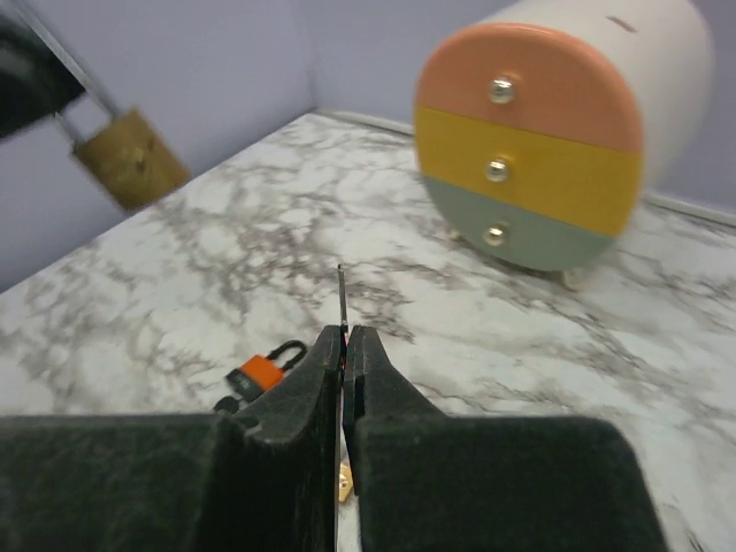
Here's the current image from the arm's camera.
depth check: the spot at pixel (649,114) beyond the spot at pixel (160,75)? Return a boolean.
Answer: false
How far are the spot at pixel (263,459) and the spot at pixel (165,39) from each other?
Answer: 840 mm or so.
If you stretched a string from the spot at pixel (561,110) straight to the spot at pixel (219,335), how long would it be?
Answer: It's about 413 mm.
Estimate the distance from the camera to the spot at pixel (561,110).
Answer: It's roughly 350 mm from the lens.
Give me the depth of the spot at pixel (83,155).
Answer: 141 mm.
